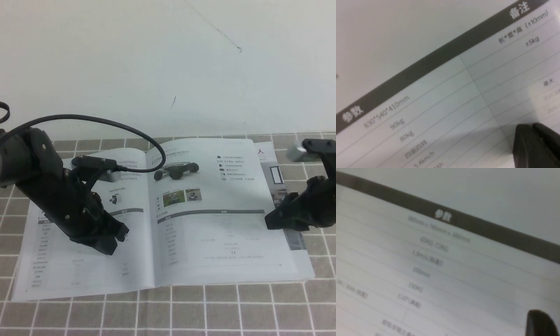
Question: Estimate, in the real 3D scene, the distance from the page at (463, 222) to the surface at (359, 274). In millimetres, please.
Answer: 60 millimeters

Question: How far are the surface at (479, 321) and the surface at (382, 179) from each other, in millimetres?
Answer: 90 millimeters

Question: Which of the surface at (359, 274) and the surface at (479, 321) is at the front, depth-wise?
Answer: the surface at (479, 321)

